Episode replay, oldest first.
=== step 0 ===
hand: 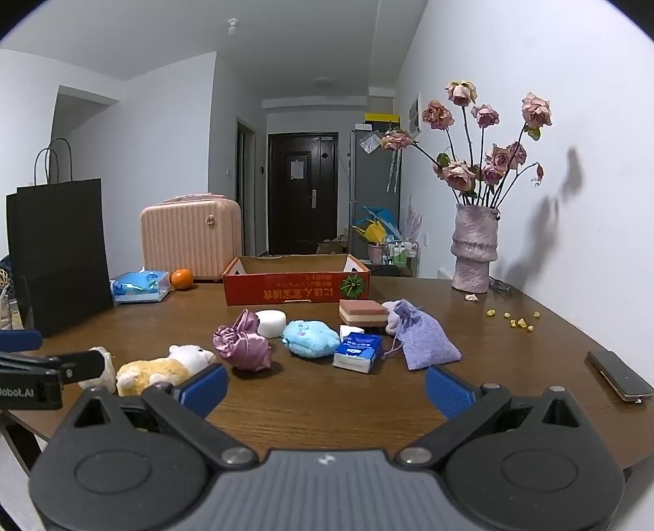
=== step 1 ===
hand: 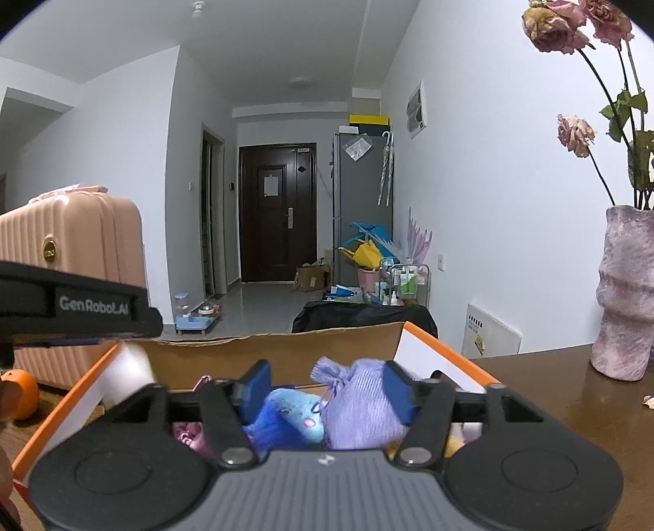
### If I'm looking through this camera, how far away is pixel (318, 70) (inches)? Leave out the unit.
108.7

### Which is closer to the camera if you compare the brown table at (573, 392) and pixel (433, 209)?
brown table at (573, 392)

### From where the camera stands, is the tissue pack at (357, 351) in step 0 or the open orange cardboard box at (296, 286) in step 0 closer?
tissue pack

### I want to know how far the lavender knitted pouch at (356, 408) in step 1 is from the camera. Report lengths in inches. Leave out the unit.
6.8

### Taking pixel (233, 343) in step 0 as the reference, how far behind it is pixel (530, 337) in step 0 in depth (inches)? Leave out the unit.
4.4

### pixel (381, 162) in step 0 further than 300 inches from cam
No

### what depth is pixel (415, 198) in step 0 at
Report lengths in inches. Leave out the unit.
95.6

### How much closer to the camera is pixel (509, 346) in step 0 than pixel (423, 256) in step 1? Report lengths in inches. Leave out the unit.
57.3

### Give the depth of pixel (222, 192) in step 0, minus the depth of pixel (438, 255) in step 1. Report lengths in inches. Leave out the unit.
60.9

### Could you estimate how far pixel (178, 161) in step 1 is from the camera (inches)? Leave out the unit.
93.2

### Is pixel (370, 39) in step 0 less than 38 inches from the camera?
No

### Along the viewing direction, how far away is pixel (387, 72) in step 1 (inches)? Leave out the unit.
97.7

